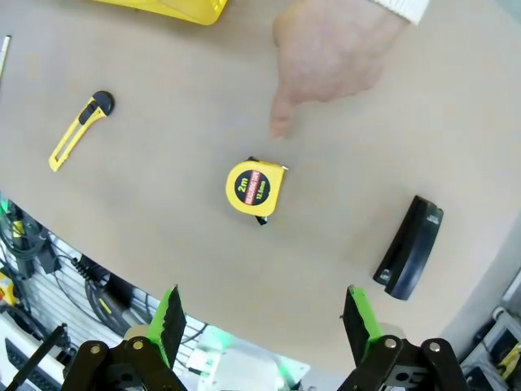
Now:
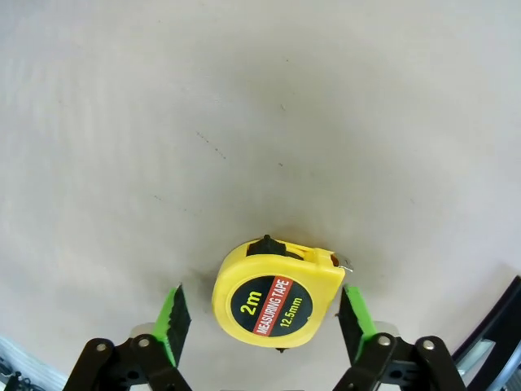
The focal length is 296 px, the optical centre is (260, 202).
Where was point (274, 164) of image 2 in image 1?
[253, 127]
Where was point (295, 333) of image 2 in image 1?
[265, 202]
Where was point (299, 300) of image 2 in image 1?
[264, 182]
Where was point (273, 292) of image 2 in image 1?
[252, 178]
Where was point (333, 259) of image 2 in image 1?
[280, 166]
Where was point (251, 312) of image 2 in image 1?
[243, 190]
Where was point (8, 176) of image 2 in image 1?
[125, 138]
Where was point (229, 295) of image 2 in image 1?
[233, 182]
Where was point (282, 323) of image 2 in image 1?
[257, 197]
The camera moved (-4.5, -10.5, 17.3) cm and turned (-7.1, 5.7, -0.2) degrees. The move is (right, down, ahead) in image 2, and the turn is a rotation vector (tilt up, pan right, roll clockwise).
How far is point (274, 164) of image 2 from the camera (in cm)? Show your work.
Match in image 1: (253, 127)
Lens distortion: small
With the camera's turn undone = (253, 127) rotated by (7.1, -5.7, 0.2) degrees = (223, 86)
Parallax in y = 86 - 164 = -78 px
Pixels from centre = 86 - 202 = -116 px
Depth = (focal length · move down - pixels from centre · move ahead) / parallax = (296 · (-10.5) - (-116) · 17.3) / (-78) = (-3108 - (-2006.8)) / (-78) = -1101.2 / (-78) = 14.1 cm
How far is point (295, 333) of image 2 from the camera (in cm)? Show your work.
Match in image 1: (265, 202)
Lens distortion: too large to triangulate
Depth ≈ 14.0 cm
